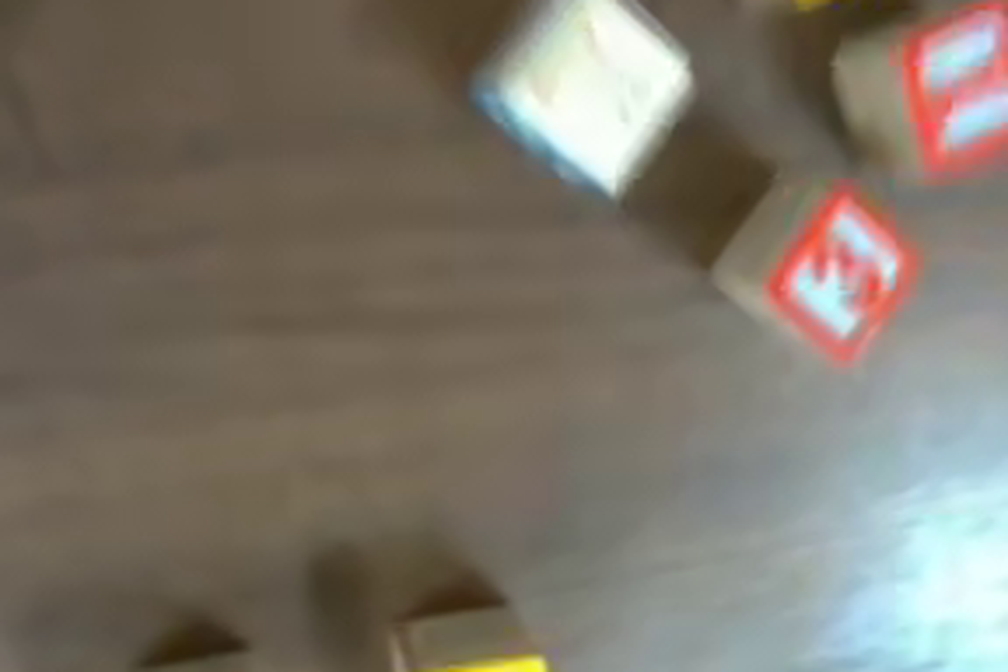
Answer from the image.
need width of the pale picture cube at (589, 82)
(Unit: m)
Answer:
0.034 m
